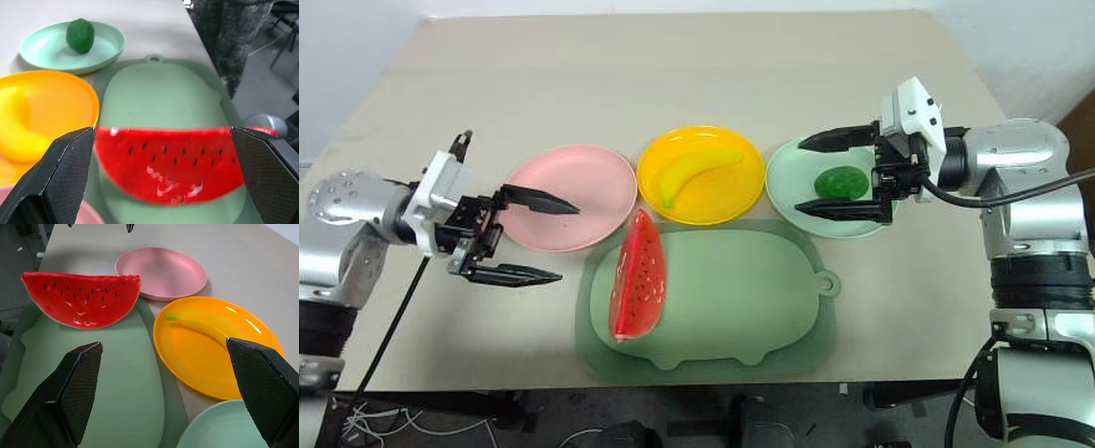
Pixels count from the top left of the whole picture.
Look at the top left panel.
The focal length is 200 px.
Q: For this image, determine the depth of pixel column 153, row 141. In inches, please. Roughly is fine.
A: around 6 inches
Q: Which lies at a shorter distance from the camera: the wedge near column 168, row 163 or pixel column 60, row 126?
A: the wedge near column 168, row 163
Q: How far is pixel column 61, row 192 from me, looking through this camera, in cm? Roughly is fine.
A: around 6 centimetres
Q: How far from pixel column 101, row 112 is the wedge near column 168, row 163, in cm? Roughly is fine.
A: around 14 centimetres
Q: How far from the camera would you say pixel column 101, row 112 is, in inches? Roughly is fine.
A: around 11 inches
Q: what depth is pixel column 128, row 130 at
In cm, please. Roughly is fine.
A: around 16 centimetres
